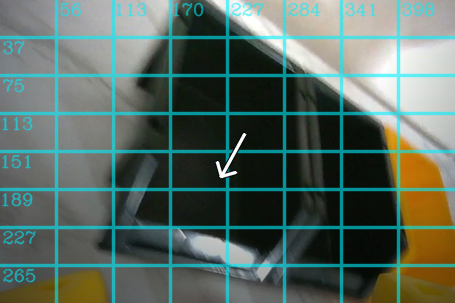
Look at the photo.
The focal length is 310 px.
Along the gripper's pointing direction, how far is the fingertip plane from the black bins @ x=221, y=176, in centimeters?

17.9 centimeters.

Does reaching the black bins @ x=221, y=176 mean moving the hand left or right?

Left.

